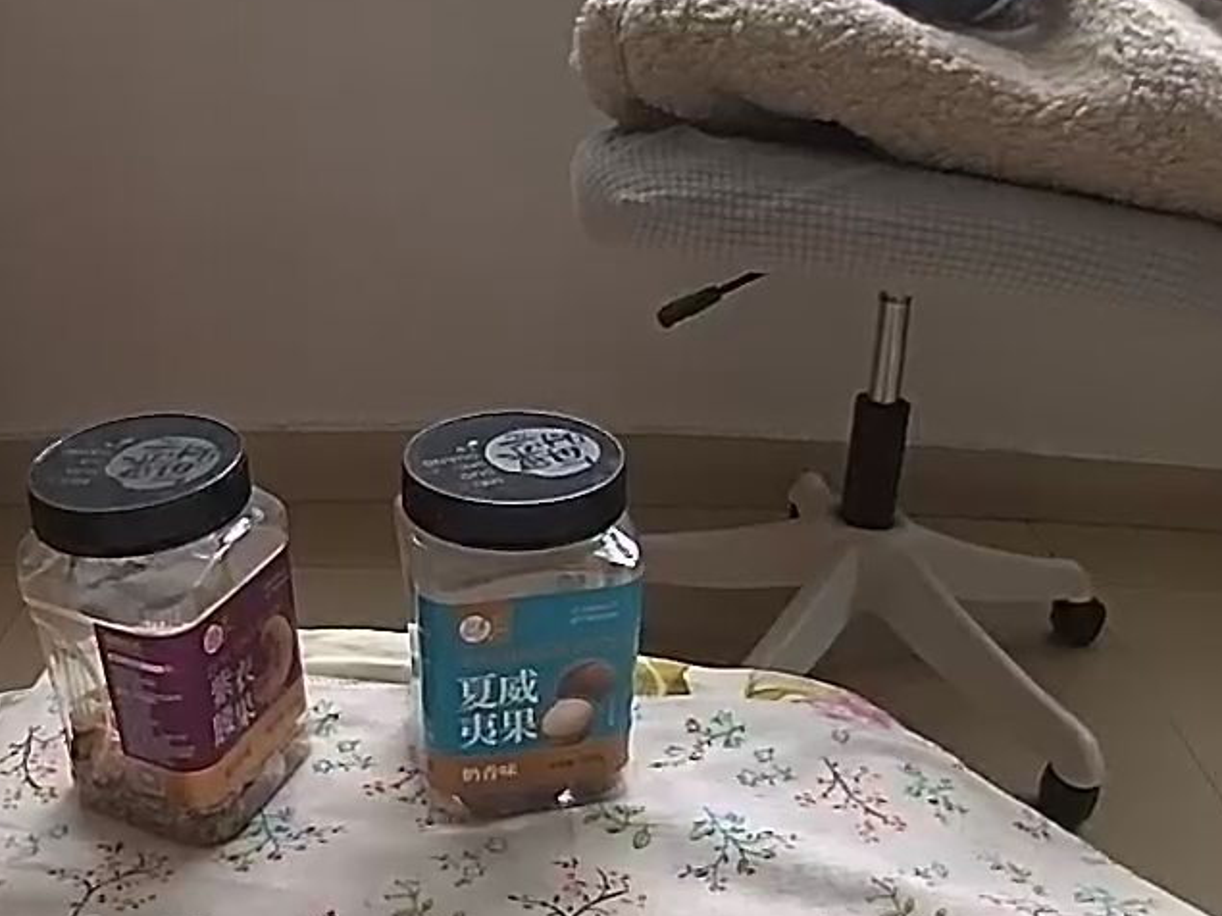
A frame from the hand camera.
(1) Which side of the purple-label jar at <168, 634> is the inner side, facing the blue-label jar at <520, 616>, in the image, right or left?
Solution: right
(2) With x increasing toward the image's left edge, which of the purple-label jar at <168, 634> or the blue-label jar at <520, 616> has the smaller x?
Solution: the blue-label jar
